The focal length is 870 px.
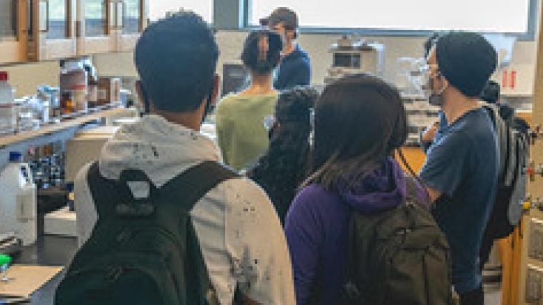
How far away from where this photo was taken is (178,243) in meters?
1.50

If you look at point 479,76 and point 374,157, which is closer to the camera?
point 374,157

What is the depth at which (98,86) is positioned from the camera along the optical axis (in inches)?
151

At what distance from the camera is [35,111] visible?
3.18 meters

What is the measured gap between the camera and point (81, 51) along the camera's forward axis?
127 inches

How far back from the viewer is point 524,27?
20.0ft

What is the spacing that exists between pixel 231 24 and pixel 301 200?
4.53m

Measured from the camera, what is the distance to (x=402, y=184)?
6.97 ft

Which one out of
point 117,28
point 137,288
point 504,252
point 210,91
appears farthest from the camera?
point 504,252

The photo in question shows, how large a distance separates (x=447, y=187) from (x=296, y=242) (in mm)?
871

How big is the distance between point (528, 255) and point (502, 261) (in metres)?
1.06

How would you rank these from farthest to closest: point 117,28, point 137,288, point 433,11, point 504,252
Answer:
point 433,11 > point 504,252 > point 117,28 > point 137,288

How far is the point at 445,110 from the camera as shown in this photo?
118 inches

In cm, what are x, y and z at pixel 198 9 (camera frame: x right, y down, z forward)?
(-55, -108, 663)

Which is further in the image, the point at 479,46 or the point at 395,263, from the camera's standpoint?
the point at 479,46

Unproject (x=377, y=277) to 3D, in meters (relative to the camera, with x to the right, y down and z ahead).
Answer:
(0.24, 0.28, 1.99)

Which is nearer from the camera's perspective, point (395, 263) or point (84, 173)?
point (84, 173)

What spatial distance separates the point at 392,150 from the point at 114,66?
4438 millimetres

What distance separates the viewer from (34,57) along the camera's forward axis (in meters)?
2.82

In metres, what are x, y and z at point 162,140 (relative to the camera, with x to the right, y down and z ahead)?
(-0.20, -0.02, 1.60)

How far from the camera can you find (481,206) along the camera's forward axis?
286 cm

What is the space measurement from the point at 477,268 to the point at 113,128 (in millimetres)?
1730

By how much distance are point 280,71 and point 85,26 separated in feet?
5.65
